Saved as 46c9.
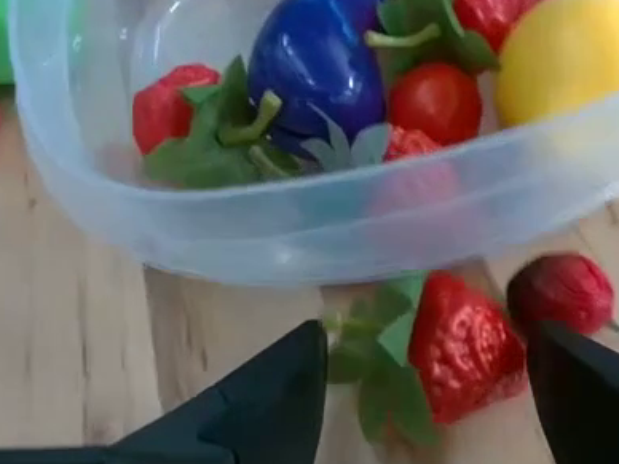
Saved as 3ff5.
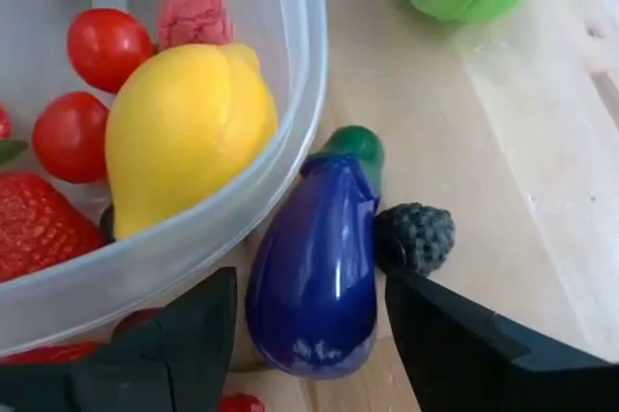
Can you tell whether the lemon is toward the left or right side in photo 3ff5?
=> left
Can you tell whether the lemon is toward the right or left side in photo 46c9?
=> right
